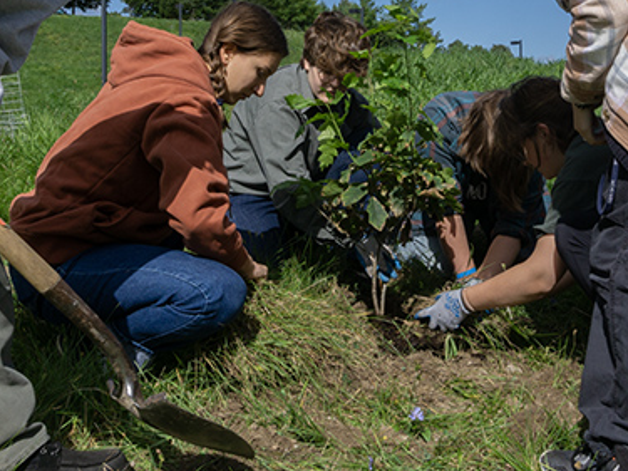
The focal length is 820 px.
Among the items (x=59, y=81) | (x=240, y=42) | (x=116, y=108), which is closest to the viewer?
(x=116, y=108)

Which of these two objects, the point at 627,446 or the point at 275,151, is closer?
the point at 627,446

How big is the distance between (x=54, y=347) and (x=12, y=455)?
60 cm

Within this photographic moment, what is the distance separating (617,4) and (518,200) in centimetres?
149

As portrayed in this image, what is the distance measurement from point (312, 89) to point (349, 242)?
781mm

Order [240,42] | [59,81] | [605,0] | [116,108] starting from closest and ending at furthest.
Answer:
[605,0] → [116,108] → [240,42] → [59,81]

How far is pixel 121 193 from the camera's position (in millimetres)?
2703

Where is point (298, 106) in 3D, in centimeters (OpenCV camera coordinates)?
(-5, -45, 279)

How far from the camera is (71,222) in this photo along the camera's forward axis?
265 centimetres

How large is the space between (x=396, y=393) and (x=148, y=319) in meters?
0.84

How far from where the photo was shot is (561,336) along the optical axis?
3.09m

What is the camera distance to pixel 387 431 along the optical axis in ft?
8.35

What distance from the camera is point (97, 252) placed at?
2682mm

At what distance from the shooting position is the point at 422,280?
3.38 meters

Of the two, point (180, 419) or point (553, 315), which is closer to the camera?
point (180, 419)

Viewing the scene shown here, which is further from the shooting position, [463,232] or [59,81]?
[59,81]

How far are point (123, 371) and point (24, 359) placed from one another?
585mm

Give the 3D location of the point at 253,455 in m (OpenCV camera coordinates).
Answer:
(-0.15, 0.56, 2.24)

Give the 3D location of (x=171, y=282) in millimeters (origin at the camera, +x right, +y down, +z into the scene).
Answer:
(-425, 134, 2549)

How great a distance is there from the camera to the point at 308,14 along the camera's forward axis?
41.2 metres

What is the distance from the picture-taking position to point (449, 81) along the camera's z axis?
25.7 ft

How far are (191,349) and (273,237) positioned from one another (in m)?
0.99

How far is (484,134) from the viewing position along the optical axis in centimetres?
305
